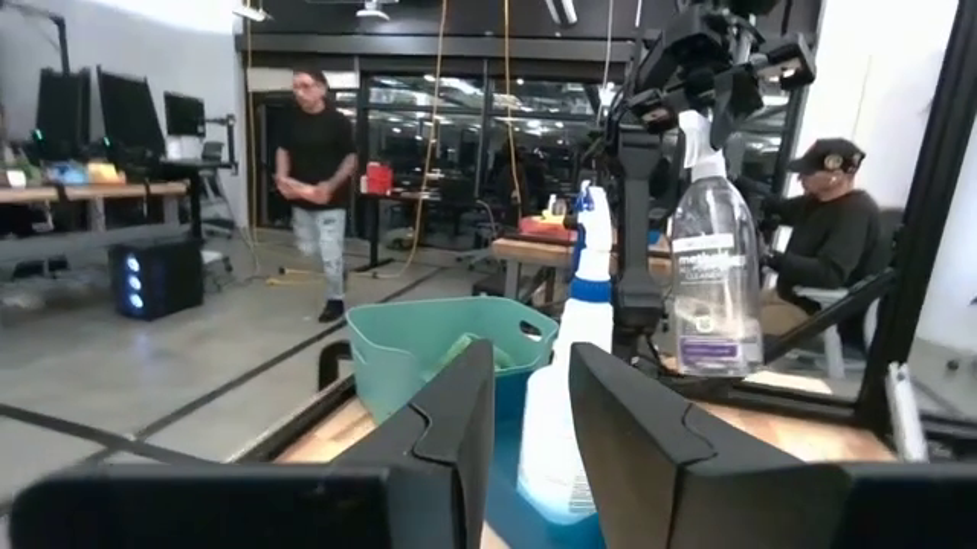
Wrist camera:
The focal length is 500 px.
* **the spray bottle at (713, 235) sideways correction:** Right by 20.3 centimeters
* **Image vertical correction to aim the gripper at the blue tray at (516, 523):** Down
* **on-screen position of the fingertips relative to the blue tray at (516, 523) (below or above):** Above
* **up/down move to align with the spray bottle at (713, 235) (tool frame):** Down by 6.7 centimeters
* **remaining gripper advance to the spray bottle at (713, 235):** 36.5 centimeters
